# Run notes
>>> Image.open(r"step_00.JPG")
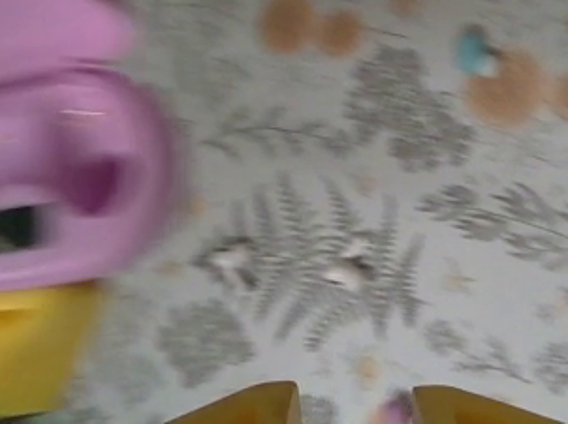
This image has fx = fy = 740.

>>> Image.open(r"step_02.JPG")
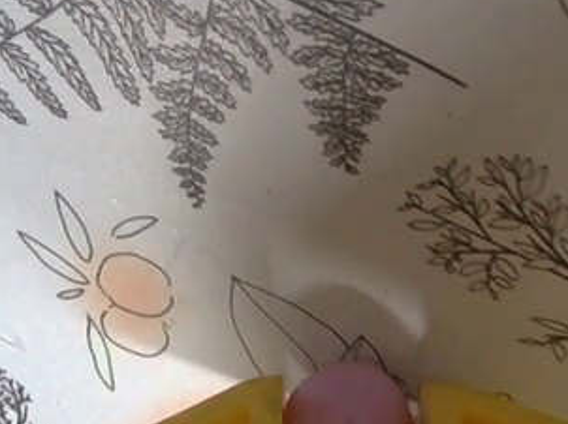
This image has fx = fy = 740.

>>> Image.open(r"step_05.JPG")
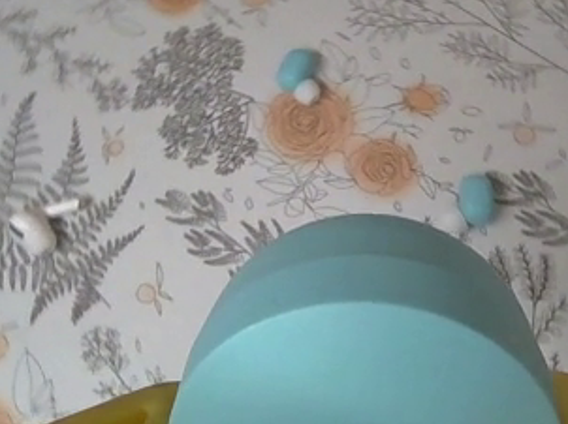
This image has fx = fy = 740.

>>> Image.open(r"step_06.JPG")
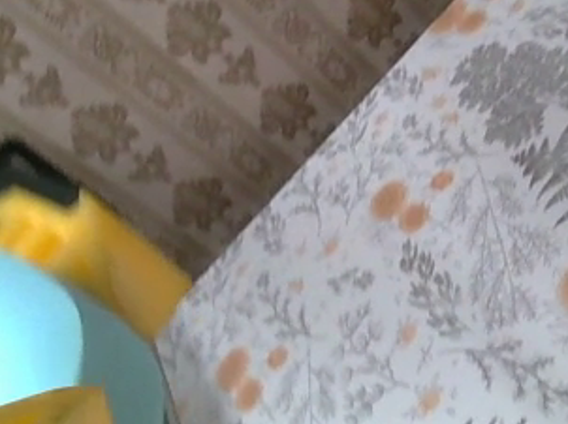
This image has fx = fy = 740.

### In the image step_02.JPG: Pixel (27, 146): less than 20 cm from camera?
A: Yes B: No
A

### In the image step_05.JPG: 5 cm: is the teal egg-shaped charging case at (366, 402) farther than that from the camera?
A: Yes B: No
A

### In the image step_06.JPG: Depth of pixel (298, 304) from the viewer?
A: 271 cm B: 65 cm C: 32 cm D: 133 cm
B

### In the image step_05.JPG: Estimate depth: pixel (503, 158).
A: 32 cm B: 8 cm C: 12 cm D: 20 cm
A

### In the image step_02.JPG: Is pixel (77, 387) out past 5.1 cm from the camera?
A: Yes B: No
A

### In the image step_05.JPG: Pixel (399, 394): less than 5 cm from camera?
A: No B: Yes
A

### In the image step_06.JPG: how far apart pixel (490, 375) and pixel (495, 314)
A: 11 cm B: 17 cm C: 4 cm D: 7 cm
C

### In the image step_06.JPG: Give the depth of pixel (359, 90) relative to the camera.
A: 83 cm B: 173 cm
A

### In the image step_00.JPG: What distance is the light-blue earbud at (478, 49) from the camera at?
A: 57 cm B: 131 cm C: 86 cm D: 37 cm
D

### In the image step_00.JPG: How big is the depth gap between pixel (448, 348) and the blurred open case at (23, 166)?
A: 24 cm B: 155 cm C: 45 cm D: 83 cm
A

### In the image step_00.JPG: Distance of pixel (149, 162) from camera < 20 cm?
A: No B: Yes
B

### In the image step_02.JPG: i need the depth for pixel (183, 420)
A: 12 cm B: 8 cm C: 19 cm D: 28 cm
B

